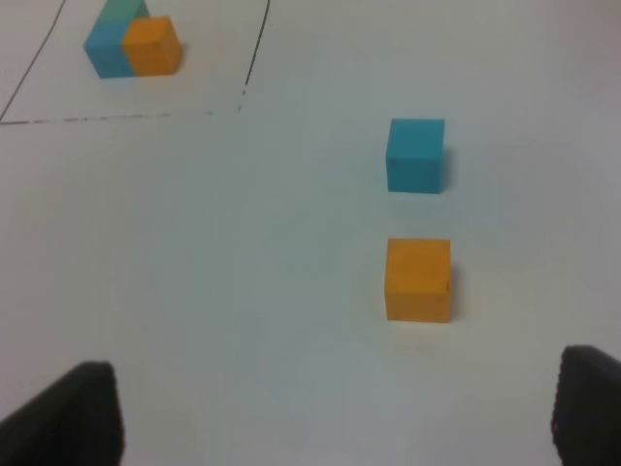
Give the horizontal offset in the image from the fingertips to the orange block at (417, 286). Report lengths in cm.
Answer:
right by 6.2 centimeters
Determine the left-right offset of the sky-blue block at (414, 154) from the fingertips. Report lengths in cm.
Answer:
right by 7.1 centimeters
Moving forward 10 centimeters along where it's aimed, does the hand stay short of the orange block at (417, 286)? Write 1 for yes and 0 for no.
Answer:
1
How far forward until the jaws are level with the sky-blue block at (414, 154) in cm?
Answer:
approx. 30.1 centimeters
